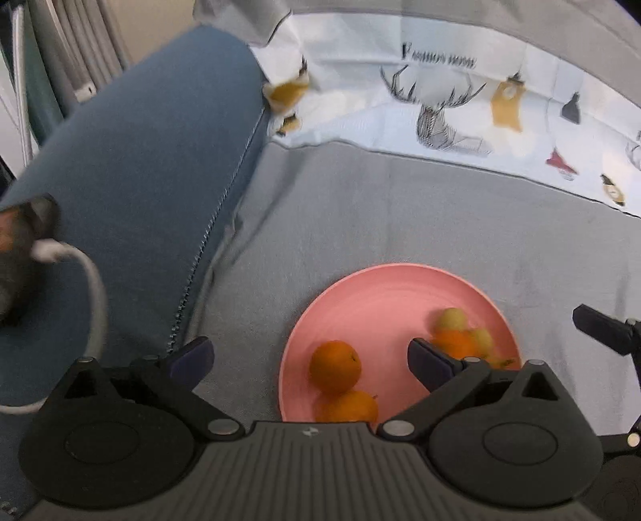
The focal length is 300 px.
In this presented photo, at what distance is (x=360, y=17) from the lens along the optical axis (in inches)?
12.97

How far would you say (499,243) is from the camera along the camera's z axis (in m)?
0.285

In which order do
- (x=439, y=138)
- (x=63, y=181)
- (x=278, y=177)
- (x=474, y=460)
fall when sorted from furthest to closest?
(x=439, y=138), (x=278, y=177), (x=63, y=181), (x=474, y=460)

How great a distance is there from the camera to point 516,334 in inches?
9.05

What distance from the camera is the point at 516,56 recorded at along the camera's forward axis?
30.7 centimetres

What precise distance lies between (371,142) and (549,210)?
26.6 centimetres

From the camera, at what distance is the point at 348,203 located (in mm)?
314

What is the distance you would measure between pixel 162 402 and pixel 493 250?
1.063 ft

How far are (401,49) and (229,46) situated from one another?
267 mm

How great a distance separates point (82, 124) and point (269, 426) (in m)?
0.279

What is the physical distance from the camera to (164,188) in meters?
0.198

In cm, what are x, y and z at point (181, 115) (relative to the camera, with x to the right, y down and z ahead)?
(-11.7, -13.5, 22.2)

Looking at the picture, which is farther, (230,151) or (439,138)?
(439,138)

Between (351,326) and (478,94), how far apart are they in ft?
1.466

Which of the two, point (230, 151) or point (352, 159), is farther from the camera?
point (352, 159)

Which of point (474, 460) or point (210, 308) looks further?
point (210, 308)

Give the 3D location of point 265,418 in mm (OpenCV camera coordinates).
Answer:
(-35, 111, 199)

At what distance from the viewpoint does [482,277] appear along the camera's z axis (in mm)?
265

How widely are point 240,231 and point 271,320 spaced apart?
0.343ft

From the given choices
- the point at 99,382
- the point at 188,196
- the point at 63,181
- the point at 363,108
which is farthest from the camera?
the point at 363,108

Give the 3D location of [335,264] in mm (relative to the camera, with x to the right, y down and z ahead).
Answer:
(20, -3, 273)

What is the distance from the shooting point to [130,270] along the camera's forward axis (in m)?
0.162

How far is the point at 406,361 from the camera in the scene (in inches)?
8.65
